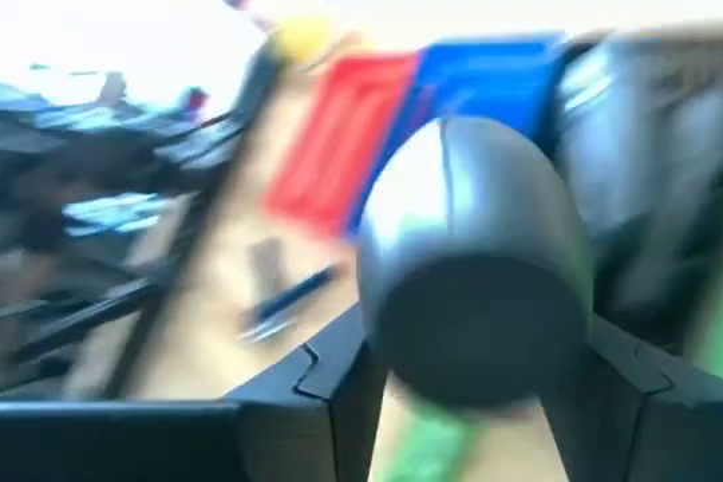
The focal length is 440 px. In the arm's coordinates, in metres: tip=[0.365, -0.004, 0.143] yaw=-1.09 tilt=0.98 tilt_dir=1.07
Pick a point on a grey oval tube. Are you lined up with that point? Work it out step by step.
Grey oval tube: pixel (474, 265)
Going straight down, the gripper lands at: (641, 369)
Offset right in the picture ~ 0.030 m (measured parallel to the ground, though from here the point appears left of the landing spot)
Offset up in the picture ~ -0.005 m (measured parallel to the ground, though from here the point appears above the landing spot)
Picture right, in the arm's axes = (cos(yaw), sin(yaw)) = (cos(-1.09), sin(-1.09)) = (0.462, -0.887)
Picture up, in the arm's axes = (-sin(yaw), cos(yaw)) = (0.887, 0.462)
Move = offset right * picture right + offset up * picture up = 0.030 * (0.462, -0.887) + (-0.005) * (0.887, 0.462) = (0.009, -0.029) m
New position = tip + move = (0.365, -0.004) + (0.009, -0.029) = (0.374, -0.033) m
Distance to move = sqrt(0.009**2 + (-0.029)**2) = 0.030 m
Lined up (within 0.02 m)? 0.030 >= 0.02, so no
